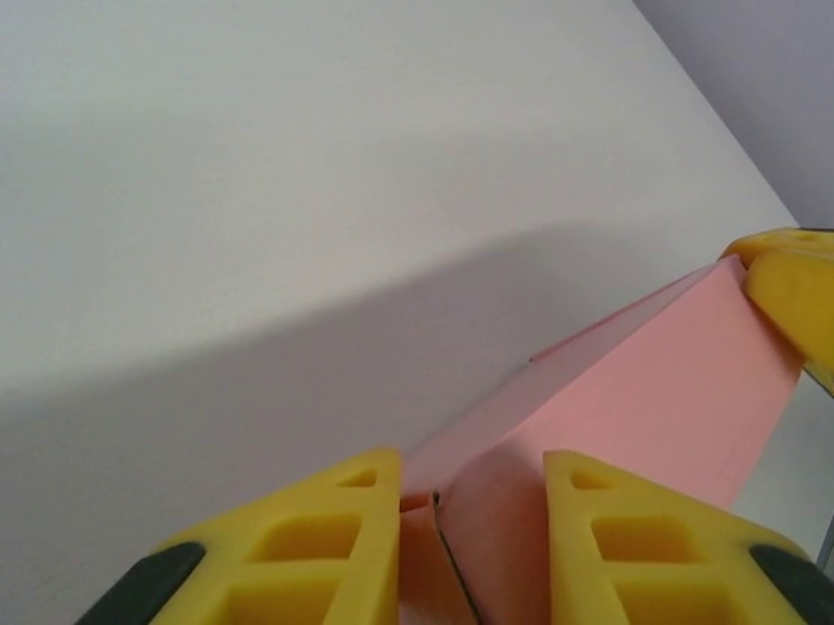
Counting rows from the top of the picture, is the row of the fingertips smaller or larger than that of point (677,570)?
The row number is smaller for the fingertips.
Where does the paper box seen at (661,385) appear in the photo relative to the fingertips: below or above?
The paper box seen at (661,385) appears above the fingertips in the photo.
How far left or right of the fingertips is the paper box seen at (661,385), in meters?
Close to 0.035 m right.
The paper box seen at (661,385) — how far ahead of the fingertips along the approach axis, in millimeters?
Estimated 27 mm.
